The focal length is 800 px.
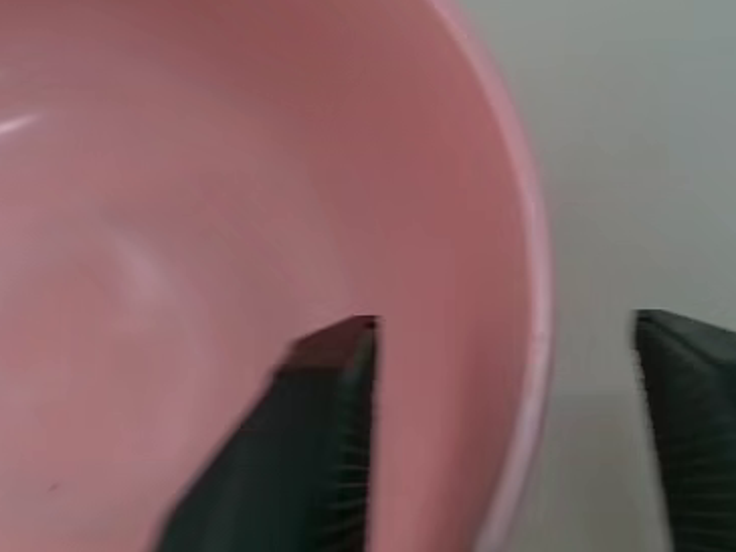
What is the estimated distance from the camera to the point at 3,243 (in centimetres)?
14.1

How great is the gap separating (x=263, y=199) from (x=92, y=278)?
0.107 ft

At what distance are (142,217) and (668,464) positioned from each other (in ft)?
0.307

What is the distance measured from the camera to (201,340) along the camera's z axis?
0.435 feet

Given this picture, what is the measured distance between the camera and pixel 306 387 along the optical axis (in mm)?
77

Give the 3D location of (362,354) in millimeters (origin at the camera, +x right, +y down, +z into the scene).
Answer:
(0, 8, 80)

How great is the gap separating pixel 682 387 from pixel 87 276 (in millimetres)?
98

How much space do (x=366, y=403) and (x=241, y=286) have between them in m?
0.058

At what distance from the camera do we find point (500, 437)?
0.270ft

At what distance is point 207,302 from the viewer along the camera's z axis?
13.3cm

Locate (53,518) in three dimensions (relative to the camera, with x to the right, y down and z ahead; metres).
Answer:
(-0.049, 0.038, 0.129)

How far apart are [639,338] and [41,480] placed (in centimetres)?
9.6

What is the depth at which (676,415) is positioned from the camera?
0.270 ft

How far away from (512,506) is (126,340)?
0.078 m

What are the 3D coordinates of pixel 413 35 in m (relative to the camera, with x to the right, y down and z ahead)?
(0.005, -0.028, 0.094)

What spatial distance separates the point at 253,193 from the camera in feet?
0.434

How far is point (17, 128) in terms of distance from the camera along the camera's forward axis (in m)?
0.141

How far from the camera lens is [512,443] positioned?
0.080 metres
